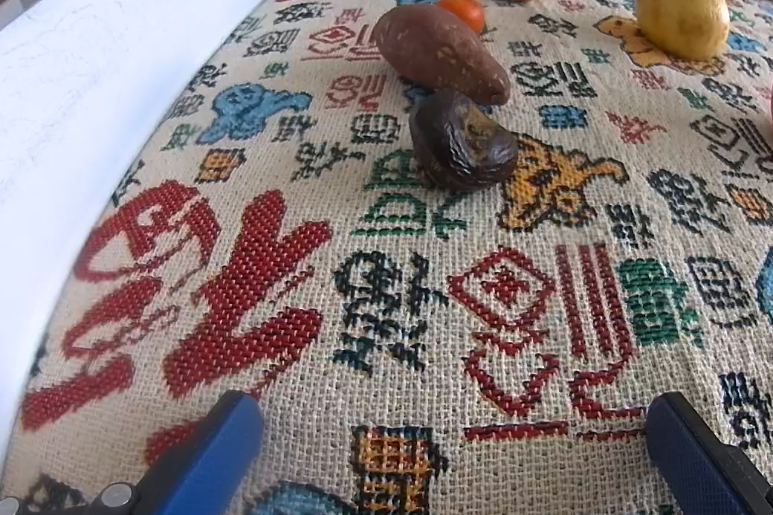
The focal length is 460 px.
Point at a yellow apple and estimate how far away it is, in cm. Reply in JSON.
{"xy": [681, 16], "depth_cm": 22.3}
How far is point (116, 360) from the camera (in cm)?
11.6
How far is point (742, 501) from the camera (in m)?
0.06
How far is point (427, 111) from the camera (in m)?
0.15
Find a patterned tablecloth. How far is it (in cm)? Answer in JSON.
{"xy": [533, 295], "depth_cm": 13.3}
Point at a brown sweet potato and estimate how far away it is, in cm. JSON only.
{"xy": [440, 53], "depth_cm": 18.3}
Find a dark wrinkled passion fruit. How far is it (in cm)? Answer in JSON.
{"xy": [462, 139], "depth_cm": 14.5}
